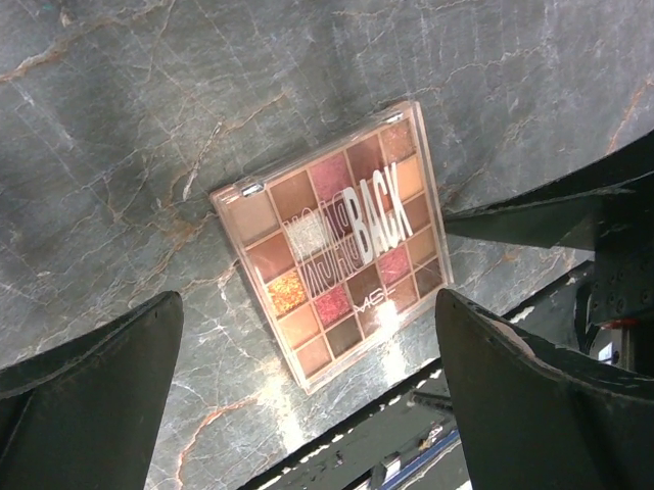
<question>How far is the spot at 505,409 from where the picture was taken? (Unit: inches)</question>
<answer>About 3.8 in.</answer>
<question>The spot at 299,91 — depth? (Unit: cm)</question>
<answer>It's 17.7 cm away.</answer>
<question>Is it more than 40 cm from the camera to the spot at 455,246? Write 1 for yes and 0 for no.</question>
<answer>0</answer>
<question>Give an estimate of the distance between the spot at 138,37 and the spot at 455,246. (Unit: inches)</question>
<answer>roughly 7.4 in</answer>
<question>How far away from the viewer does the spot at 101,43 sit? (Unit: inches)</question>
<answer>5.4 in or so.</answer>
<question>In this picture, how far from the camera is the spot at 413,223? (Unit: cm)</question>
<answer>Approximately 22.2 cm.</answer>
